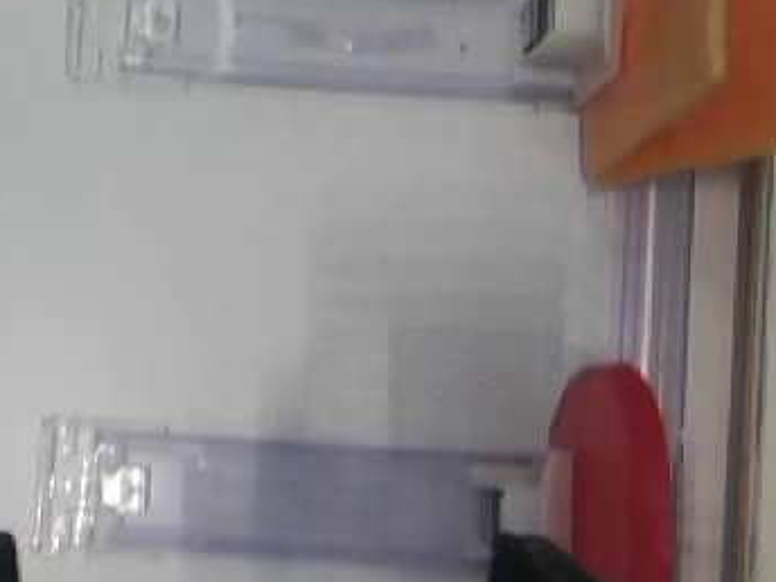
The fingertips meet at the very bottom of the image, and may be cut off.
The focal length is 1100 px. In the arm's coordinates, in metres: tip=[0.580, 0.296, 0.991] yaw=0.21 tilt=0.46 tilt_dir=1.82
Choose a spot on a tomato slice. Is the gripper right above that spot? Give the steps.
Tomato slice: at (616, 486)
Going straight down, the gripper lands at: (258, 472)
Gap right in the image ≈ 0.085 m
Gap up in the image ≈ 0.000 m
Image right, in the arm's axes = (cos(yaw), sin(yaw)) = (cos(0.21), sin(0.21)) = (0.978, 0.208)
Image up, in the arm's axes = (-sin(yaw), cos(yaw)) = (-0.208, 0.978)
Move = gap right × image right + gap up × image up = 0.085 × (0.978, 0.208) + 0.000 × (-0.208, 0.978) = (0.083, 0.018) m
Goal = tip + move = (0.580, 0.296) + (0.083, 0.018) = (0.663, 0.314) m
Length of the move = √(0.083² + 0.018²) = 0.085 m
Lined up (within 0.02 m)? 0.085 ≥ 0.02, so no
